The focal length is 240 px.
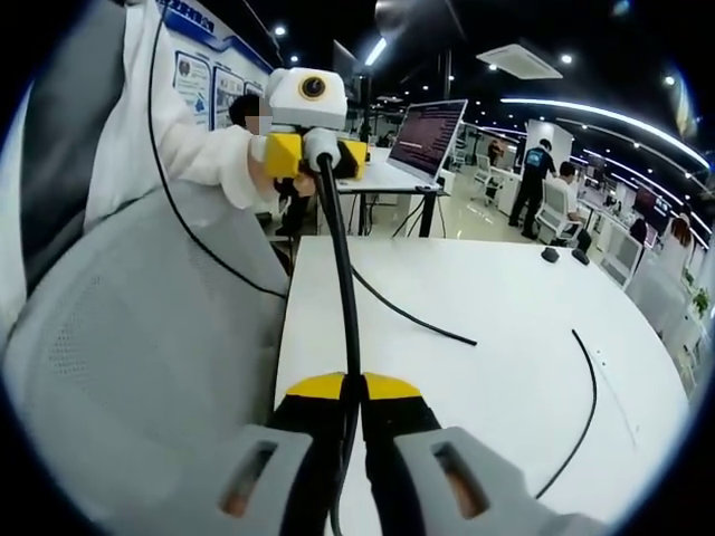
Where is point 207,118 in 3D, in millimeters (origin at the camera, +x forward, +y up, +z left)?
(1602, 1471, 1477)

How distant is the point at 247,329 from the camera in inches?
11.36

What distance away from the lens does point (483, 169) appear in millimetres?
3734

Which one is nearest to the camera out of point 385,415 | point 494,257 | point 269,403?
point 385,415

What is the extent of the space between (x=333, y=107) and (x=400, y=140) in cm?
63.5

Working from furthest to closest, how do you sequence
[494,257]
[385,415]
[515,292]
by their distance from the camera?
1. [494,257]
2. [515,292]
3. [385,415]

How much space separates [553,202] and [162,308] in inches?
121.41

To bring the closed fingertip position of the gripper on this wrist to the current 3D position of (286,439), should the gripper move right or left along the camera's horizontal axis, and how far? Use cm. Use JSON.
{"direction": "left", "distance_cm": 2.5}

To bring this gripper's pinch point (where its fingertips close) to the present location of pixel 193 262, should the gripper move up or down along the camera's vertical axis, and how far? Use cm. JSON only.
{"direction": "up", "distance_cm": 6.9}

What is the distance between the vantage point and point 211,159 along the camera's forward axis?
0.230m

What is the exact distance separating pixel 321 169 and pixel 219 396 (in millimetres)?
250

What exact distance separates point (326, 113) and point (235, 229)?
21.3 centimetres

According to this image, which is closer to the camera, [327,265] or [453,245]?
[327,265]

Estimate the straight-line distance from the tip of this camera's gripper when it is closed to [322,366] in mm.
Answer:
181

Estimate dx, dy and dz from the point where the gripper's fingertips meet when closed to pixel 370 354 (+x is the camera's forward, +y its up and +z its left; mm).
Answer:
(183, -56, -13)

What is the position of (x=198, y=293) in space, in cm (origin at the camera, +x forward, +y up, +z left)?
(22.2, -2.7, 18.1)

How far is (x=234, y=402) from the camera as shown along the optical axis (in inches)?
8.44

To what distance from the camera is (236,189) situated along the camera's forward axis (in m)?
0.259

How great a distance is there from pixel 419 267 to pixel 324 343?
0.280 meters

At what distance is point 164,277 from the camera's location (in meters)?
0.179

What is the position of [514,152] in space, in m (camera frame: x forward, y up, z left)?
(4.188, 2.774, -3.720)

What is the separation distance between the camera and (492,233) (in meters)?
2.740

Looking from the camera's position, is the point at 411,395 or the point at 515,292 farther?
the point at 515,292

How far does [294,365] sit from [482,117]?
6.110 meters

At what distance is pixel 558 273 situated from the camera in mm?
531

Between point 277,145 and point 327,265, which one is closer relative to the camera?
point 277,145

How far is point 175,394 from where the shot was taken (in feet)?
0.485
